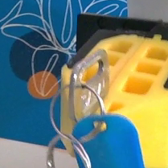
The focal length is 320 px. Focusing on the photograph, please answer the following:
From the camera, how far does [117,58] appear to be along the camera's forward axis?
0.137 meters

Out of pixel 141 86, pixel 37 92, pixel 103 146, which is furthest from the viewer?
pixel 37 92

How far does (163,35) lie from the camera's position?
5.73 inches

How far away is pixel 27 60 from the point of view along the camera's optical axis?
631 mm

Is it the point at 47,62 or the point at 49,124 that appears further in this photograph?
the point at 49,124

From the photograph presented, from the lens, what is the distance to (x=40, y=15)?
1.984 ft

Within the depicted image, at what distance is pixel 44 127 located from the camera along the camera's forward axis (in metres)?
0.680

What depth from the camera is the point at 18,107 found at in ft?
2.167

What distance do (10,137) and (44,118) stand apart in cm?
8.3

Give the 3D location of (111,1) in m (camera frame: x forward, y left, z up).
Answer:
(0.607, -0.053, 0.161)

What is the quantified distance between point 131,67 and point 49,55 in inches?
20.20

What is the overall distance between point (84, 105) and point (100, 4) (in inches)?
20.43

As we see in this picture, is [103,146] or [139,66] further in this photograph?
[139,66]

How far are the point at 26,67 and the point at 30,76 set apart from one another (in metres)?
0.021

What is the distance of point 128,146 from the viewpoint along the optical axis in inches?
3.98

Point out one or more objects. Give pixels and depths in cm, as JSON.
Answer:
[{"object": "key", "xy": [111, 154], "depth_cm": 10.1}]

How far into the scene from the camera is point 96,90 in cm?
12.1

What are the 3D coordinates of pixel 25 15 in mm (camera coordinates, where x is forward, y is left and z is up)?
(602, 110, 129)
